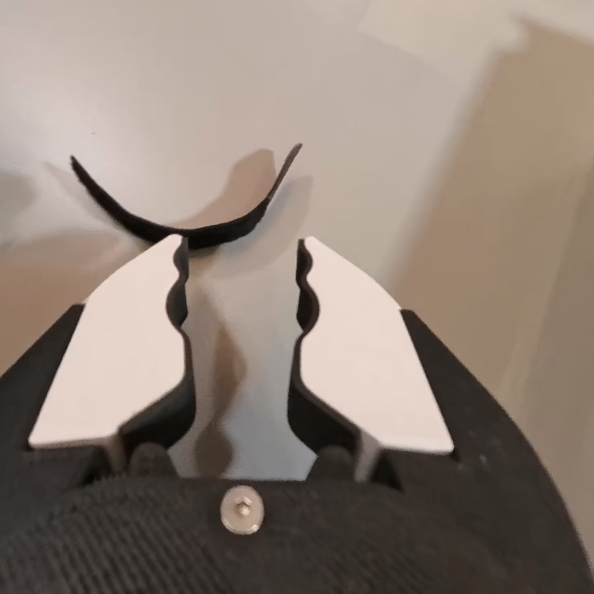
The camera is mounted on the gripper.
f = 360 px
What is the depth value of the surface at x=61, y=409, in cm? A rough figure will do.
6 centimeters
Depth estimate for the surface at x=88, y=282, please. Give it in cm. A rough figure will do.
16 centimeters
From the camera, how far is the surface at x=286, y=54, in cm? A rough figure will do.
21 centimeters
Say how much deeper the surface at x=445, y=235 sits than the surface at x=173, y=451. Give it in cm. A rough figure will do.
5 centimeters
What is the depth value of the surface at x=582, y=426, in cm? A rough figure will do.
19 centimeters
